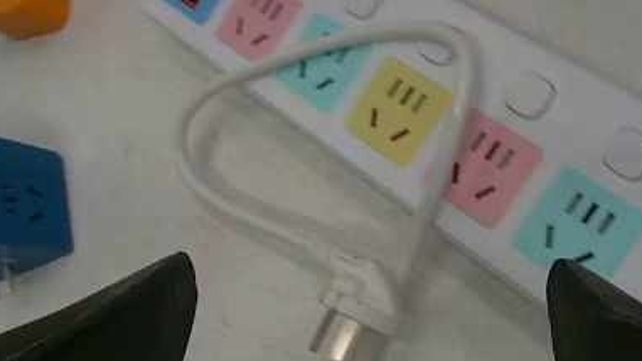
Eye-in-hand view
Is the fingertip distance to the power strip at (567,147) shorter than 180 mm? Yes.
